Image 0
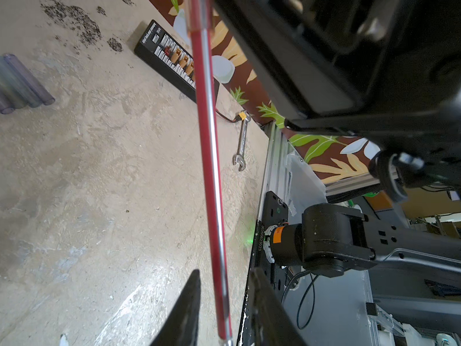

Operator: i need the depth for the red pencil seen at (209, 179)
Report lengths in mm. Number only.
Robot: 64
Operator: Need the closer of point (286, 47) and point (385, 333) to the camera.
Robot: point (286, 47)
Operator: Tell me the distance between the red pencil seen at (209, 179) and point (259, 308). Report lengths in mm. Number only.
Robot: 52
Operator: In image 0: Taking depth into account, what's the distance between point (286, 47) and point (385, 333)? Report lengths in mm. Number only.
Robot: 897
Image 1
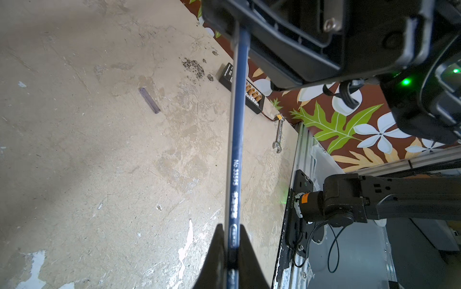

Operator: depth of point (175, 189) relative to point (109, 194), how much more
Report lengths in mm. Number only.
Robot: 49
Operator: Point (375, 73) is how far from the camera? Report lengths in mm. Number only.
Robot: 87
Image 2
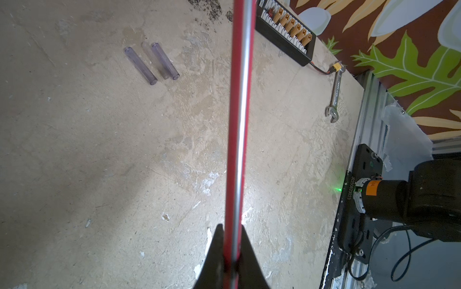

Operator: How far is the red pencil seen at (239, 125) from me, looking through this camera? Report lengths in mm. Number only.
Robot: 56
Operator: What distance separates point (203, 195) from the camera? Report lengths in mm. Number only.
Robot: 203
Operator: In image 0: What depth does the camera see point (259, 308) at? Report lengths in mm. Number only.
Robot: 76
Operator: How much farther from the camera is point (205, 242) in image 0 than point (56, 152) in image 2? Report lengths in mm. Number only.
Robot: 114
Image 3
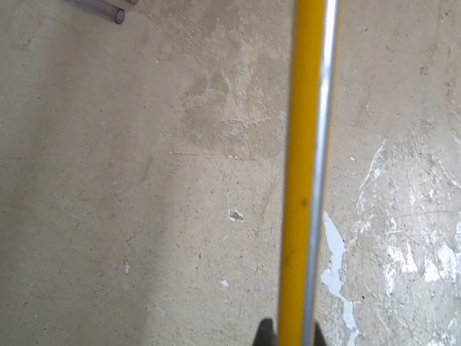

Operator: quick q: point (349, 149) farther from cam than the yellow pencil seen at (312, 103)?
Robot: yep
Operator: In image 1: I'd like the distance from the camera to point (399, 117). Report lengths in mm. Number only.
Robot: 158
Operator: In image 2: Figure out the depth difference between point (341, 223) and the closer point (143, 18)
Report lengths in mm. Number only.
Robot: 65
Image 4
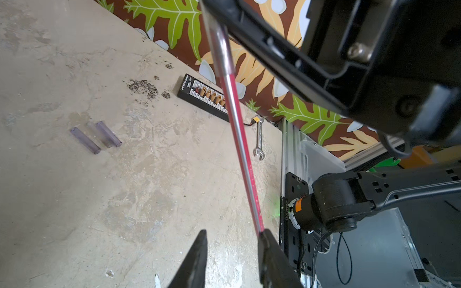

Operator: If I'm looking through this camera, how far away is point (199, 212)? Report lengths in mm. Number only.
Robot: 300
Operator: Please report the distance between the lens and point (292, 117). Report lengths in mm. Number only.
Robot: 587
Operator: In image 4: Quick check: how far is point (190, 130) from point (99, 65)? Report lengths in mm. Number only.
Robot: 208
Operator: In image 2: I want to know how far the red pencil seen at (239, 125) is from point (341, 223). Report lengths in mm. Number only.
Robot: 326
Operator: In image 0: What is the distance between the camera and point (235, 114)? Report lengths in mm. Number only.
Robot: 416
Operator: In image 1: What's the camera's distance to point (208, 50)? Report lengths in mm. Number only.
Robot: 446
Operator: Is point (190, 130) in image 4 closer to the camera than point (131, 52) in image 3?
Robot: nope
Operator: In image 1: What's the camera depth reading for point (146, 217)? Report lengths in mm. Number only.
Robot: 227
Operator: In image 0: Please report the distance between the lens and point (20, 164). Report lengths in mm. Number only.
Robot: 164
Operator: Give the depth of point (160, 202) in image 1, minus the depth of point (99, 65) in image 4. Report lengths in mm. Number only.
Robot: -100
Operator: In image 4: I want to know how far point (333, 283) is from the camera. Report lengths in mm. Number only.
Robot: 364
